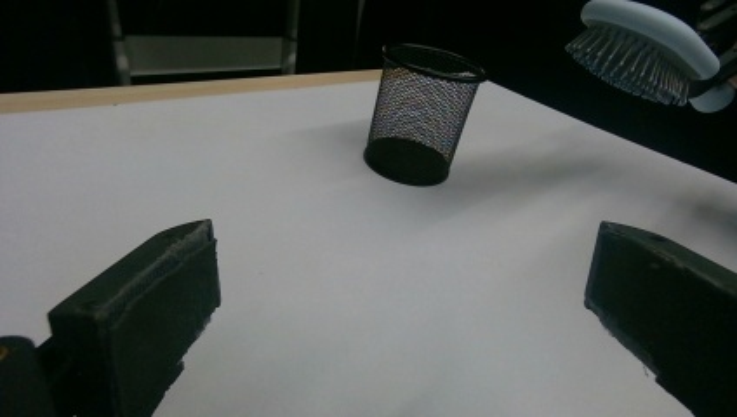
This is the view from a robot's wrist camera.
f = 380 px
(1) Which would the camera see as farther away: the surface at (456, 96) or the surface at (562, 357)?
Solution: surface at (456, 96)
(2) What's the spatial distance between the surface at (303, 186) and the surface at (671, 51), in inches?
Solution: 10.5
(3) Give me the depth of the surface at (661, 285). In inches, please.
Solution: 2.8
